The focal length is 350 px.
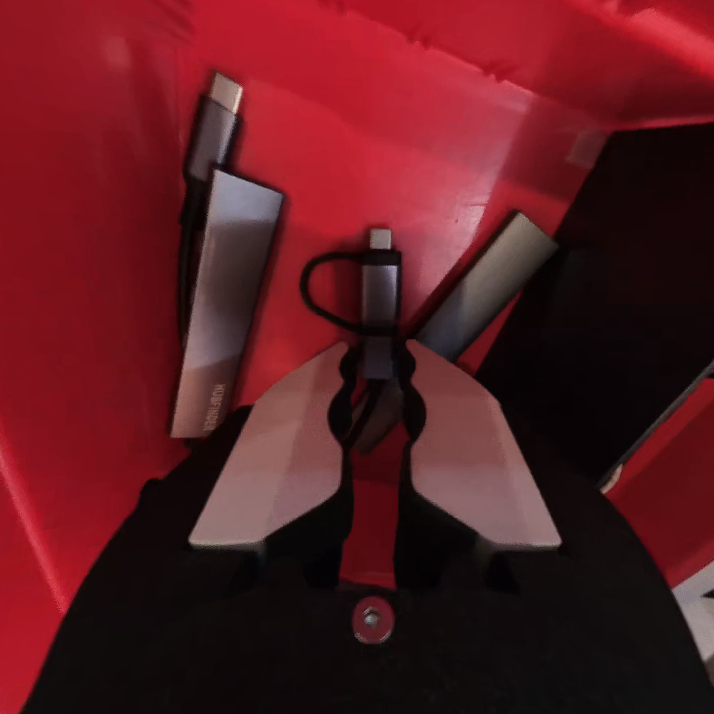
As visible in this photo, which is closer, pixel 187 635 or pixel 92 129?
pixel 187 635

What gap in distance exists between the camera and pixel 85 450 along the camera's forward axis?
99 millimetres

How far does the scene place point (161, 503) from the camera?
0.070 metres

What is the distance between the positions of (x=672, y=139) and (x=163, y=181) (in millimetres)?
141

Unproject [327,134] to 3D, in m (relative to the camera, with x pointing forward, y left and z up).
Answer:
(0.113, 0.008, 0.068)

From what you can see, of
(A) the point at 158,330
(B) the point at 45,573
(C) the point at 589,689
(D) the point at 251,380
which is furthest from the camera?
(D) the point at 251,380

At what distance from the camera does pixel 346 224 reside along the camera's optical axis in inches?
4.98

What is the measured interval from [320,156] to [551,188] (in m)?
0.079

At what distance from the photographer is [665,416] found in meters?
0.078

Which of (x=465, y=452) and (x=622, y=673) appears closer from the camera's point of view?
(x=622, y=673)

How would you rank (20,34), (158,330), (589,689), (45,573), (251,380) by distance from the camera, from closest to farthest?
(589,689)
(20,34)
(45,573)
(158,330)
(251,380)

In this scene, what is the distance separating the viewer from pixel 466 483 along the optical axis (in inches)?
2.77

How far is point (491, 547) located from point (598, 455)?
55mm

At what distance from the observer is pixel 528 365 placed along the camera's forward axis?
0.419 ft

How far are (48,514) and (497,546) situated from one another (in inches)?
4.15

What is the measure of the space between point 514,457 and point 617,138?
0.108 meters

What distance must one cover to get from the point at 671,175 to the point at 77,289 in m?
0.147

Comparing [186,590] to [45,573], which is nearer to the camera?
[186,590]

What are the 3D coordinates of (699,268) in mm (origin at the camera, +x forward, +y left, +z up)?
(77, -79, 20)

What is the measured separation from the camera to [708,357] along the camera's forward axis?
7.2 centimetres

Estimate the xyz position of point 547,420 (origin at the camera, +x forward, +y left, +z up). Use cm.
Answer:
(11.3, -6.4, -2.2)

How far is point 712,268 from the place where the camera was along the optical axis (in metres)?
0.075

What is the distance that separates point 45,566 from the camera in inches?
3.73
